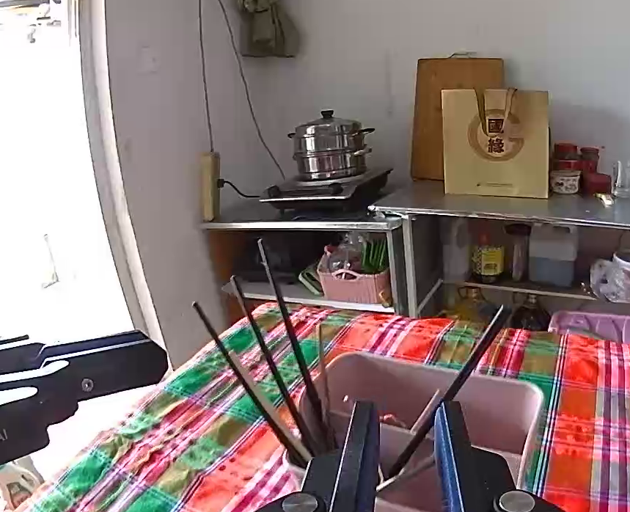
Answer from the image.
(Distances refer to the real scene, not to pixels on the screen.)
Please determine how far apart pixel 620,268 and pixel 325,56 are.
approximately 133.0 cm
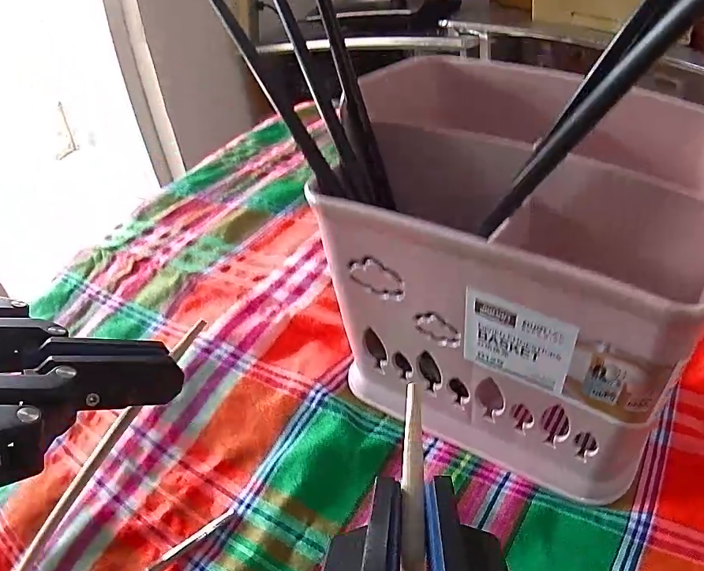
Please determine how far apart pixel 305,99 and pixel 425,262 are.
approximately 145.0 cm
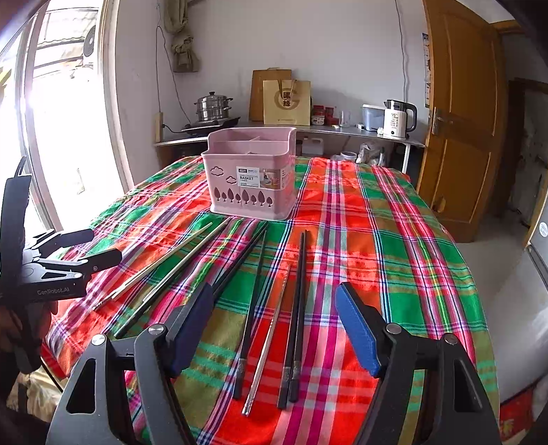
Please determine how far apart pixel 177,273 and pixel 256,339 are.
approximately 13.8 cm
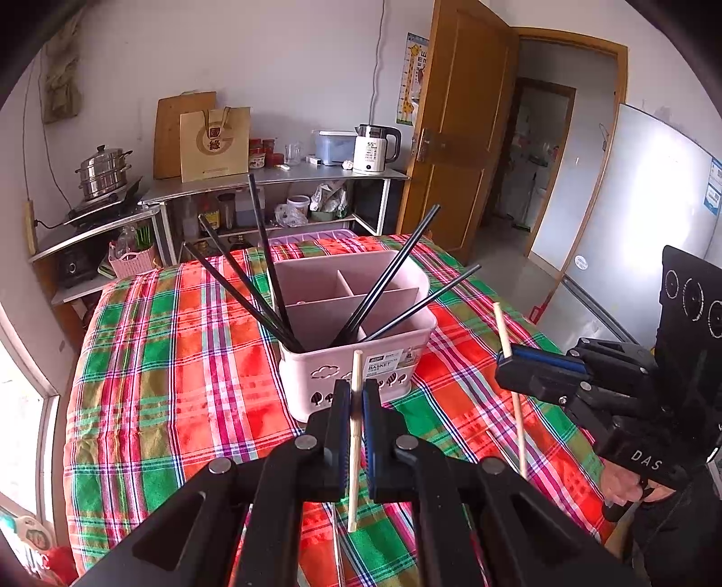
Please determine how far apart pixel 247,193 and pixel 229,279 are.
approximately 101.8 cm
